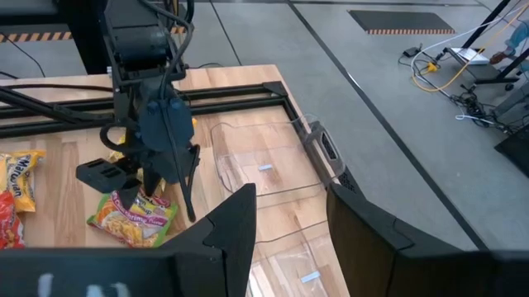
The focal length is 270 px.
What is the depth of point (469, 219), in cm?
164.1
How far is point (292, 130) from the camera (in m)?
0.714
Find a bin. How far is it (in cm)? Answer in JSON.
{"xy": [264, 168], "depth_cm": 62.9}
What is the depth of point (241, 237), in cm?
7.4
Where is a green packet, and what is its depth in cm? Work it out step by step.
Pixel: (133, 216)
Edges: (100, 201), (166, 231)
Size in the image = √((166 − 100)² + (231 − 201)²) = 72 px
True size ≈ 13.8 cm
Depth = focal length × true size / size in the image = 270 × 13.8 / 72 = 51.8 cm
